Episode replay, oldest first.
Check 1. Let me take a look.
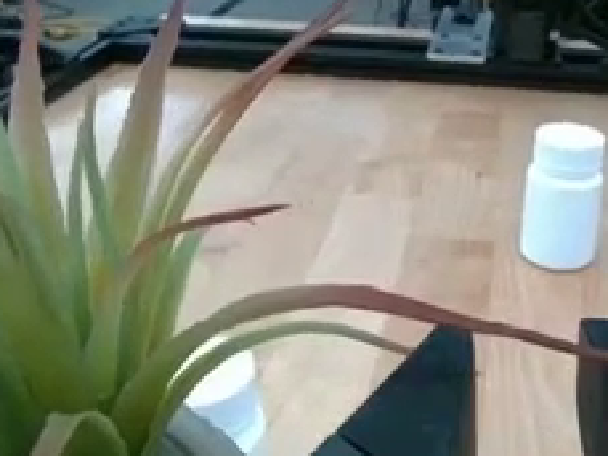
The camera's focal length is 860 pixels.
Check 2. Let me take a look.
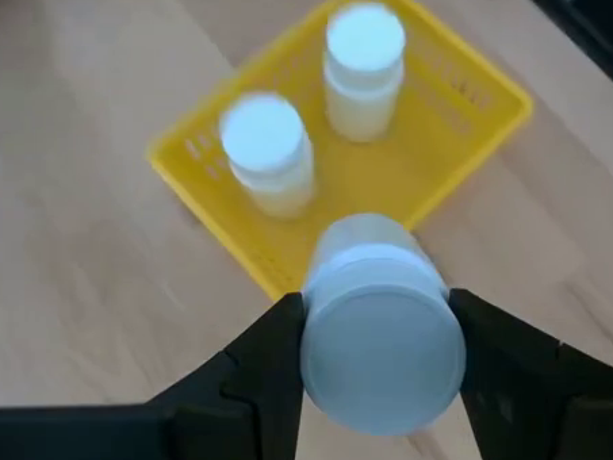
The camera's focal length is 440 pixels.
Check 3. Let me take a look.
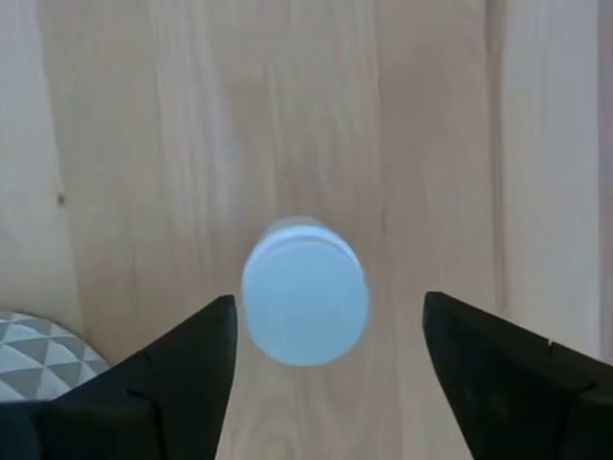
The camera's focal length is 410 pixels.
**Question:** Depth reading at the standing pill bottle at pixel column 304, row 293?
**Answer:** 113 mm

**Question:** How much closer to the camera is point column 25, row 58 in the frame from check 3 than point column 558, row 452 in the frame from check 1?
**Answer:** 142 mm

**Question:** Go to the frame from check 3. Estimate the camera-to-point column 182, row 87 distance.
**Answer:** 176 mm

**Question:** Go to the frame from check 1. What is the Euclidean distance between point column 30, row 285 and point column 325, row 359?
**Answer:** 254 mm

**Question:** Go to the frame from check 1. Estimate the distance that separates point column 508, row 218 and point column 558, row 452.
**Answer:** 208 mm

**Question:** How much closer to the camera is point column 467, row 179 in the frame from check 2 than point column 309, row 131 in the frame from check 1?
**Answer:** 380 mm

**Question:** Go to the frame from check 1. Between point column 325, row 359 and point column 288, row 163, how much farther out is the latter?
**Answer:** 216 mm

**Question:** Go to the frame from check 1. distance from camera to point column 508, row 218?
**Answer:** 499 mm

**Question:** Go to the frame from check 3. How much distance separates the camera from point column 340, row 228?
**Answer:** 184 mm

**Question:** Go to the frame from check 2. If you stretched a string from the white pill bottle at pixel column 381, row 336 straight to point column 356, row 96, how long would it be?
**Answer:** 158 mm

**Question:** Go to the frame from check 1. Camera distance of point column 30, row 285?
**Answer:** 124 mm

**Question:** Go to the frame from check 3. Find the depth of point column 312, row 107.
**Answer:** 179 mm

